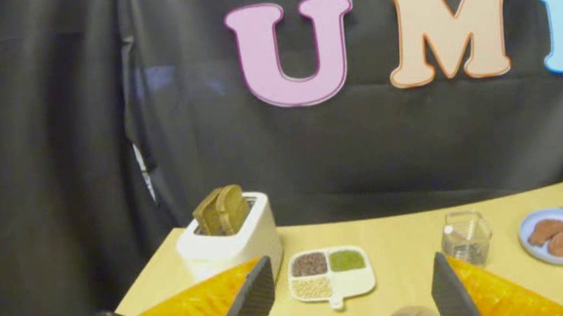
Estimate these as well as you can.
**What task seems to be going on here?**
A gripper seems to be reaching toward items on a table, perhaps to prepare some food.

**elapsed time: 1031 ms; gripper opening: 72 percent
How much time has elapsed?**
The elapsed time is 1031 ms.

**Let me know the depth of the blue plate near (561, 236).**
About 427 mm

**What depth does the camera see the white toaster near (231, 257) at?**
About 440 mm

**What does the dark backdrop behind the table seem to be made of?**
Black fabric

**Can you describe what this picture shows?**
A gripper's two fingers, with orange-yellow parts, point toward a light-coloured table holding a white toaster with bread in it, a white divided dish, a clear container and a blue plate with brown food, in front of a black curtain with large colourful letters.

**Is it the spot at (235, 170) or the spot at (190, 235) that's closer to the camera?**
The spot at (190, 235)

